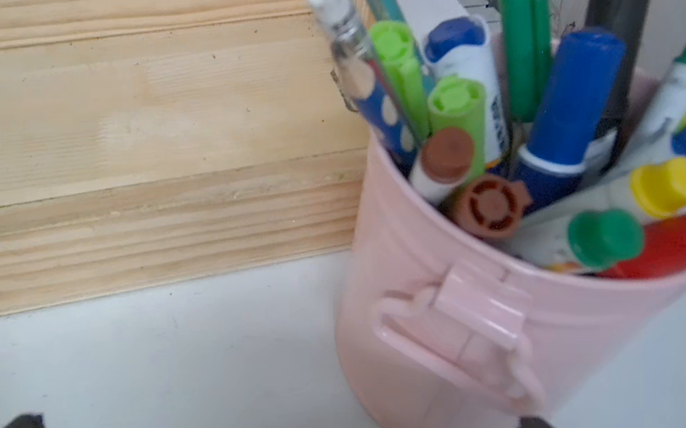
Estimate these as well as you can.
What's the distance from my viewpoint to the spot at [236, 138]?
0.280 m

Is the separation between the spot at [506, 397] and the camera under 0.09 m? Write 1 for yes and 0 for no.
0

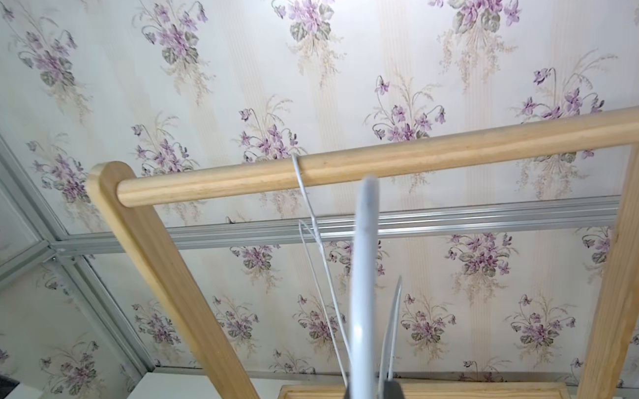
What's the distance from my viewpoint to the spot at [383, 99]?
0.496 m

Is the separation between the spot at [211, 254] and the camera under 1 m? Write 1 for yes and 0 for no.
1

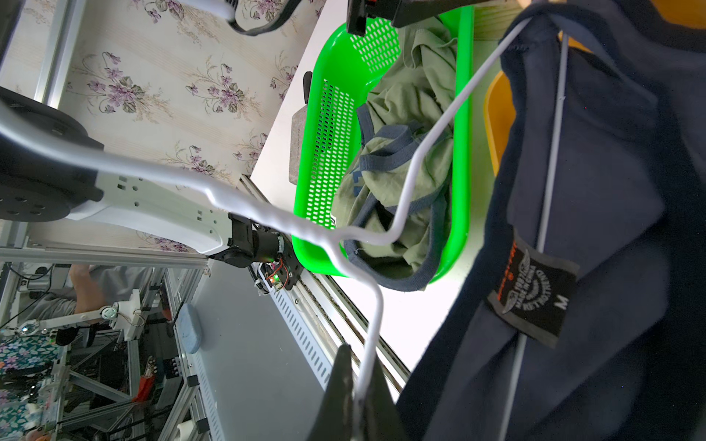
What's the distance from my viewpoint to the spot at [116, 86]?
0.519 m

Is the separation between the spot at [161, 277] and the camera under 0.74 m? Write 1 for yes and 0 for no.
0

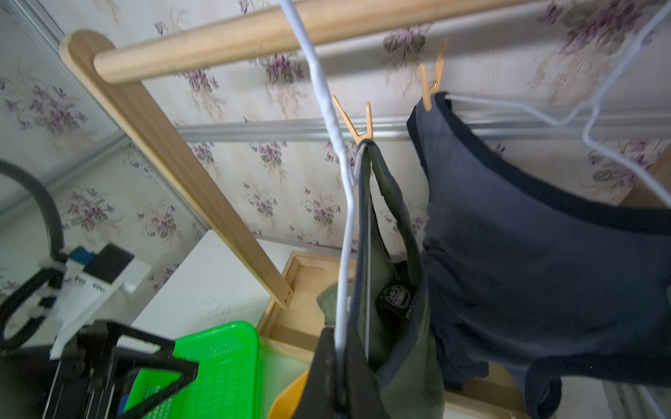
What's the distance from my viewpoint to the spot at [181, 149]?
0.329 m

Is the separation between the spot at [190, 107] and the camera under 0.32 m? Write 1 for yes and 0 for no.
0

